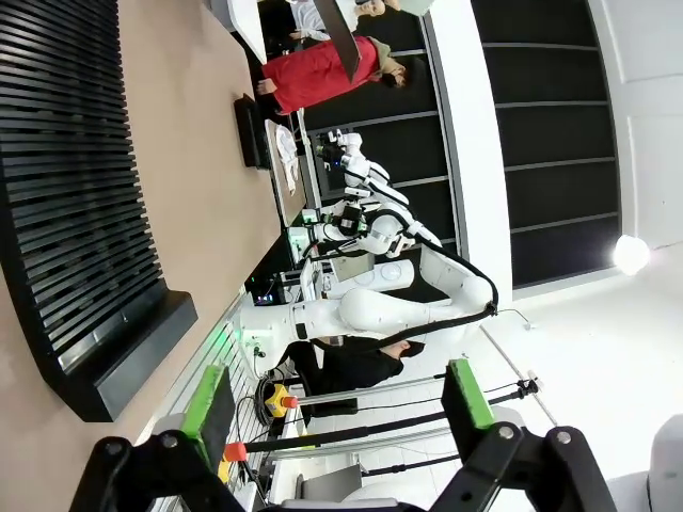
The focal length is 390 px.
In camera coordinates, point x=446, y=259 has a depth of 1148 mm.
In camera coordinates, point x=52, y=329 has a depth of 188 mm.
In camera coordinates, point x=125, y=51 has a depth of 340 mm.
In camera coordinates, point x=589, y=410 has a depth of 2837 mm.
In camera coordinates, point x=456, y=307 has a depth of 1041 mm.
In camera coordinates, point x=619, y=38 has a depth of 3675 mm.
